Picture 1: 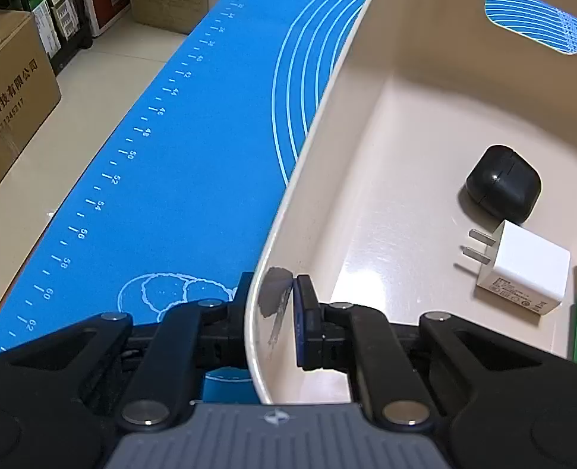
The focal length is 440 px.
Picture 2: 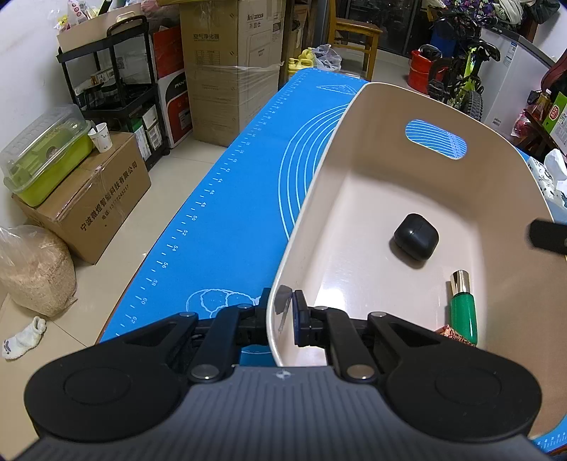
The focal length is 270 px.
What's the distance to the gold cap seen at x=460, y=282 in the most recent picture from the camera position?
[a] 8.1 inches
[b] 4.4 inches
[a]
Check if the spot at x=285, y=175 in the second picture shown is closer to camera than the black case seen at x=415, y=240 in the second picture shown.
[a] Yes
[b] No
[b]
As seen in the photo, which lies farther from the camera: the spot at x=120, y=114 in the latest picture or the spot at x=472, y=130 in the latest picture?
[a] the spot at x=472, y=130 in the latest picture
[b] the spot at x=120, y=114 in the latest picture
[b]
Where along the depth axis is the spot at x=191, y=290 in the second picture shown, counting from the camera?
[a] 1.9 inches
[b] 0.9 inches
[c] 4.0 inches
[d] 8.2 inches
[d]
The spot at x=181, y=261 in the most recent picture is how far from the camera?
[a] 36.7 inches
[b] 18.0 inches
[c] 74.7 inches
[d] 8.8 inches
[d]
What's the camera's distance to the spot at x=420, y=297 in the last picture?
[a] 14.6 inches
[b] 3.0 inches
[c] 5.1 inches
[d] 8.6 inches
[d]
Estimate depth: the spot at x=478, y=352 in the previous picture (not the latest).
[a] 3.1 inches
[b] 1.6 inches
[a]
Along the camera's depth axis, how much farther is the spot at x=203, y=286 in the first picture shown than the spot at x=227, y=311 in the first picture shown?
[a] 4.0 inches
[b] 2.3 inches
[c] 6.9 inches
[a]
